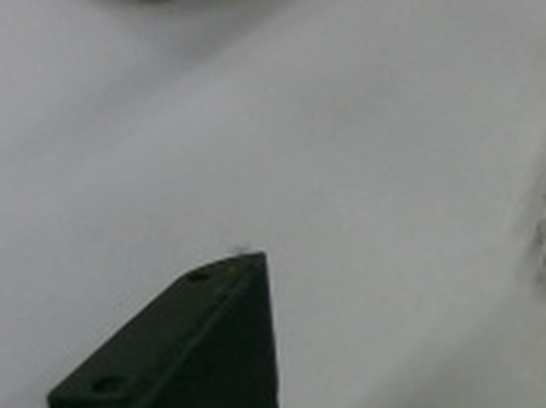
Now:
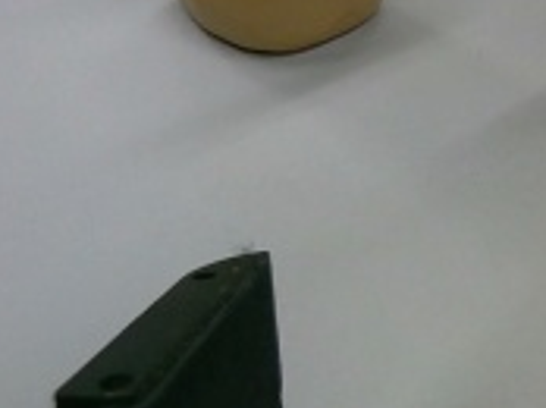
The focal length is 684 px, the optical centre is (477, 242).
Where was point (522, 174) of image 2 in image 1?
[509, 146]
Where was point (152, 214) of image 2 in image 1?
[13, 271]
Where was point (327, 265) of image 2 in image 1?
hidden
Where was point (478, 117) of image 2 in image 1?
[448, 63]
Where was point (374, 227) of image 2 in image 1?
[316, 254]
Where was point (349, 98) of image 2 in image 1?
[276, 53]
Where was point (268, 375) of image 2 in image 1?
on the gripper
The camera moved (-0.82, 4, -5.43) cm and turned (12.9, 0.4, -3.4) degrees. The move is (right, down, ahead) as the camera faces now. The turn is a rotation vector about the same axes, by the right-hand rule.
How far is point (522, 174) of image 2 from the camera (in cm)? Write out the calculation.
In image 1: (509, 146)
Lens distortion: small
Corrected for the turn = (509, 146) rotated by (-12.9, -0.4, 3.4) degrees = (505, 303)
Disparity in y = 303 - 174 = 129 px
Pixels from centre = 303 - 242 = 61 px
Depth = (focal length × move down - pixels from centre × move ahead) / disparity = (684 × 4 - 61 × (-5.43)) / 129 = (2736 - (-331.23)) / 129 = 3067.23 / 129 = 23.8 cm
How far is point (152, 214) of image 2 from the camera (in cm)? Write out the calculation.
In image 1: (13, 271)
Lens distortion: small
Corrected for the turn = (13, 271) rotated by (-12.9, -0.4, 3.4) degrees = (-14, 401)
Disparity in y = 401 - 214 = 187 px
Pixels from centre = 401 - 242 = 159 px
Depth = (focal length × move down - pixels from centre × move ahead) / disparity = (684 × 4 - 159 × (-5.43)) / 187 = (2736 - (-863.37)) / 187 = 3599.37 / 187 = 19.2 cm
